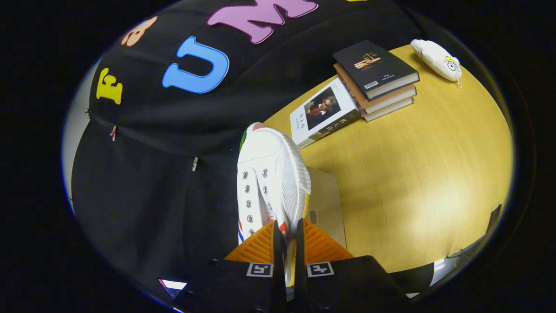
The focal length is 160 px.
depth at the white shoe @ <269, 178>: 15 centimetres
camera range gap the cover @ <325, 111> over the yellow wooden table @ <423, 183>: 22 centimetres
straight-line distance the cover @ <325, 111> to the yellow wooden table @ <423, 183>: 37 centimetres
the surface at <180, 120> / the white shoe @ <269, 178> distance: 93 centimetres
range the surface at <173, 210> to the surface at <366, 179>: 107 centimetres
